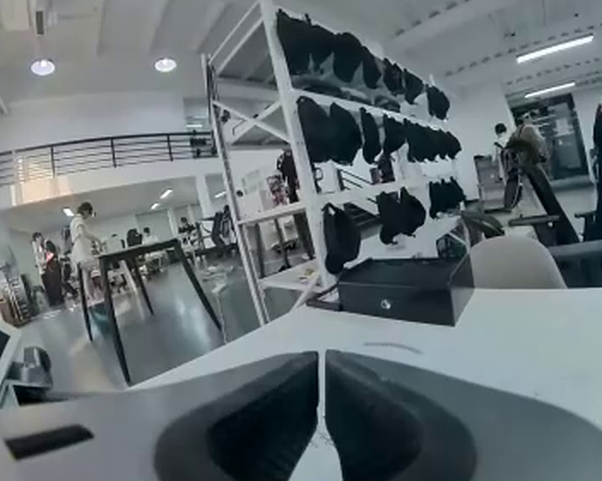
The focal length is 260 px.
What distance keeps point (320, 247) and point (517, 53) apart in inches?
186.61

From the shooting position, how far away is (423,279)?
0.40 m

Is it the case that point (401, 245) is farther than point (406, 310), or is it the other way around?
point (401, 245)

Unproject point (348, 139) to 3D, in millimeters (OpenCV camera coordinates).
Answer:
(183, -398, 959)

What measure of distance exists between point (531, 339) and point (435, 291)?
15.5cm

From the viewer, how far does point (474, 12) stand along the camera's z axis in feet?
5.96

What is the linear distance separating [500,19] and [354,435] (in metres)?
4.17

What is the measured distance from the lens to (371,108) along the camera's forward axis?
1201mm

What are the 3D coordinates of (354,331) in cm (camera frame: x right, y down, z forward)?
(9.5, 16.5, 44.8)

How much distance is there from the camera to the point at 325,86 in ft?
3.80

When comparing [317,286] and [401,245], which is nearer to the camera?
[317,286]

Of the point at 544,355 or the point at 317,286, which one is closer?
the point at 544,355

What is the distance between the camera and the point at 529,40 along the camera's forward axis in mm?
2361

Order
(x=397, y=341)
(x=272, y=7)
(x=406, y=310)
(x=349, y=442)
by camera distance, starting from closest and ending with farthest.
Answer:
(x=349, y=442) → (x=397, y=341) → (x=406, y=310) → (x=272, y=7)

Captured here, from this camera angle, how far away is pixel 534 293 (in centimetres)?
34.8

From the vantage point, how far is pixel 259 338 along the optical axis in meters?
0.52

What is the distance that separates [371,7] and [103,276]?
320.5 cm

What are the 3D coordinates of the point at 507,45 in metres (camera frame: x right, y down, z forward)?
(3.061, -2.911, 2.571)

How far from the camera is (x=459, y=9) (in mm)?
1894

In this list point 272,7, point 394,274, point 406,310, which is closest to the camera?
point 406,310

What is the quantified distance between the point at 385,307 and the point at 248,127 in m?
1.03

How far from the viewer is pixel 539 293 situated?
343mm

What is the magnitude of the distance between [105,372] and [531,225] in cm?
256.3
